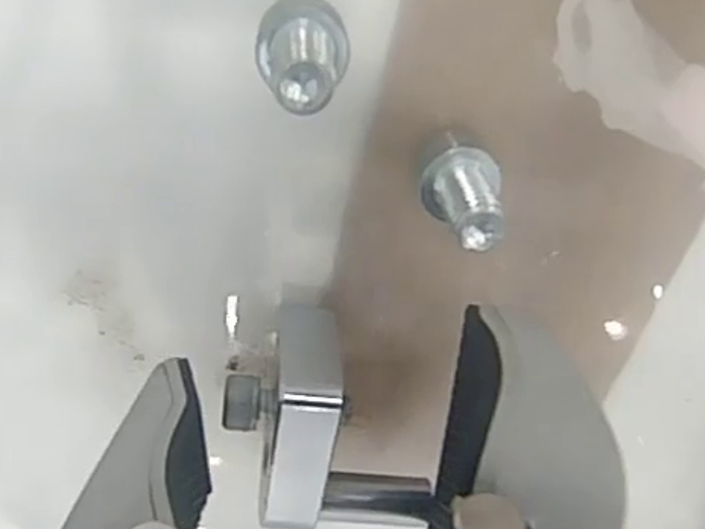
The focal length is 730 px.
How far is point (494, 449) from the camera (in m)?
0.100
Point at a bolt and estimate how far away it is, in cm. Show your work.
Position in the image: (456, 174)
Opposite edges: (426, 149), (505, 232)
Size in the image = √((505 - 426)² + (232 - 149)²) = 115 px
Physical size ≈ 1.8 cm
Depth = focal length × physical size / size in the image = 730 × 1.8 / 115 = 11.4 cm
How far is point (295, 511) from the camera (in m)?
0.129
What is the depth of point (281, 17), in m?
0.100
